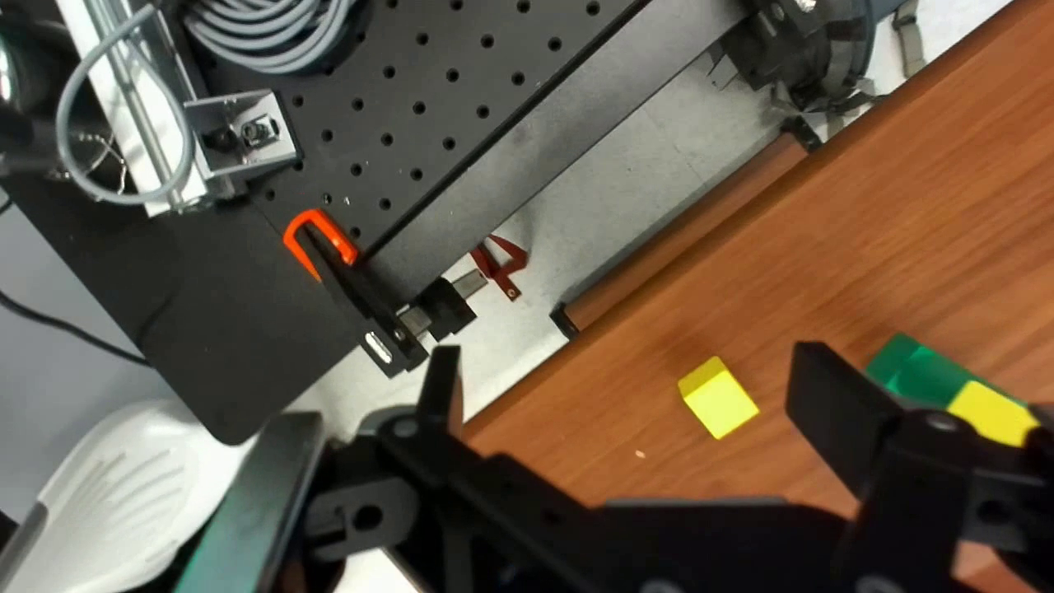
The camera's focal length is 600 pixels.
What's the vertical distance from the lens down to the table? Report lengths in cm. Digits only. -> 35.6
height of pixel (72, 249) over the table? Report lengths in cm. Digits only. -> 0.0
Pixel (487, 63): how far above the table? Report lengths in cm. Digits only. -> 1.9
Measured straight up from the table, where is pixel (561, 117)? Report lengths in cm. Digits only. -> 1.5
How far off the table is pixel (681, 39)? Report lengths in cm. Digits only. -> 1.9
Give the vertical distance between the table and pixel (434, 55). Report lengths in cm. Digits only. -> 1.6
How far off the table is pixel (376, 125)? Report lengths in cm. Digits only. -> 1.5
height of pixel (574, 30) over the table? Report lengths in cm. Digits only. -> 2.2
